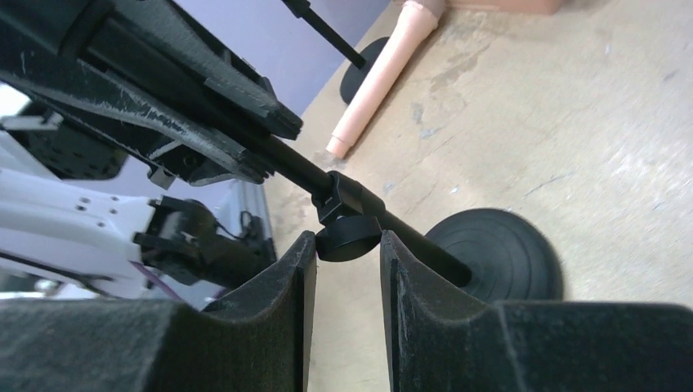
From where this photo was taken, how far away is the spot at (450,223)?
roughly 27.5 centimeters
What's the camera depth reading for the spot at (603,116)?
roughly 23.9 centimeters
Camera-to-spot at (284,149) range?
roughly 14.1 centimeters
